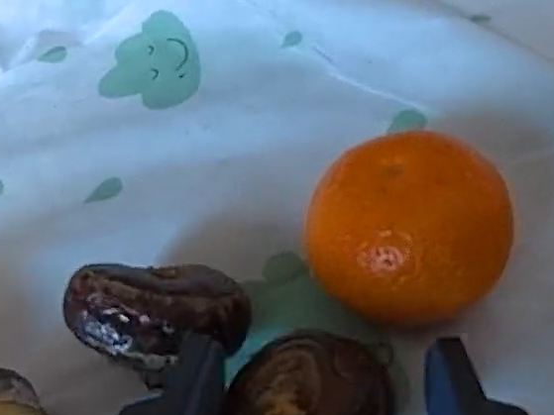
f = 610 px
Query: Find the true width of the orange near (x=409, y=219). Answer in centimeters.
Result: The width of the orange near (x=409, y=219) is 4.7 cm.
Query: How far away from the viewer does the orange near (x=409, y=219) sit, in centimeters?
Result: The orange near (x=409, y=219) has a depth from the camera of 12.6 cm.
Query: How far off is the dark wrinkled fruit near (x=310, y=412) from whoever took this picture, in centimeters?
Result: From where the picture was taken, the dark wrinkled fruit near (x=310, y=412) is about 10.8 cm away.
